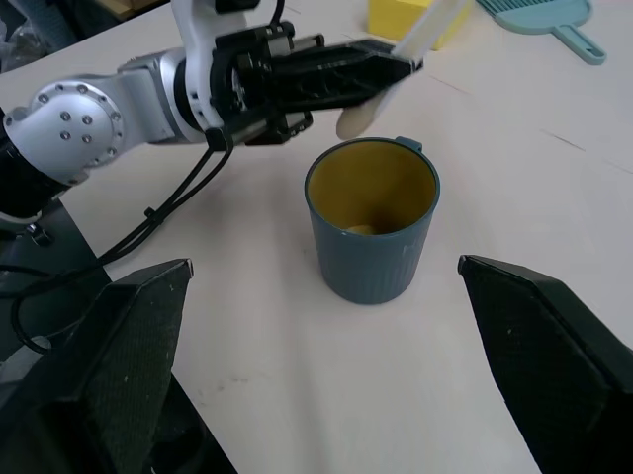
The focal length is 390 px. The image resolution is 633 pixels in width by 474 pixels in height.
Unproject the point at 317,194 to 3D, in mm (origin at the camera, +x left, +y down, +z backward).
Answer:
(-5, -26, -247)

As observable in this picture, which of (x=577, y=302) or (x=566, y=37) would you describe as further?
(x=566, y=37)

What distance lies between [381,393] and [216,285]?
142mm

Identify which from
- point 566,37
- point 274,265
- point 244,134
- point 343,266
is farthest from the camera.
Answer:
point 566,37

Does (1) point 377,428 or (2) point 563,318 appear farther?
(1) point 377,428

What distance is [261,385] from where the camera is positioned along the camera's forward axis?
0.827ft

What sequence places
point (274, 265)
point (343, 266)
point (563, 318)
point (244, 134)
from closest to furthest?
point (563, 318) < point (244, 134) < point (343, 266) < point (274, 265)

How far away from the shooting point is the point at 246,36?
20.2 cm

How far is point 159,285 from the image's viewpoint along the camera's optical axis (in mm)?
79

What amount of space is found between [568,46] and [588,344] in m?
0.51

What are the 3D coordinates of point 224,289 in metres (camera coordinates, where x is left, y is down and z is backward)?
(0.064, 0.041, -0.296)

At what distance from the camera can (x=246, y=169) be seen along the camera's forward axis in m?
0.37

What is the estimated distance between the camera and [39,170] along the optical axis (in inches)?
9.28

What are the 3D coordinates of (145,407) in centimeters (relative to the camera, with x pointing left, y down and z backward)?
(3.1, 3.2, -7.3)

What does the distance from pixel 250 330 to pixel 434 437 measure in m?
0.14

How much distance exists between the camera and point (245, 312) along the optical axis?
283 millimetres

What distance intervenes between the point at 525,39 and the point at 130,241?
19.26 inches

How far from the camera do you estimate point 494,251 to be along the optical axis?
29.1 centimetres

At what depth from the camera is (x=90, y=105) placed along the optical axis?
0.23 metres

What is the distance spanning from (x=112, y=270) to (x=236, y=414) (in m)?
0.16

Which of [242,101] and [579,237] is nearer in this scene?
[242,101]

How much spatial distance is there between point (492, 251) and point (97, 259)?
30.8 centimetres

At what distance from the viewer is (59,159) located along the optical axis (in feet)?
0.77
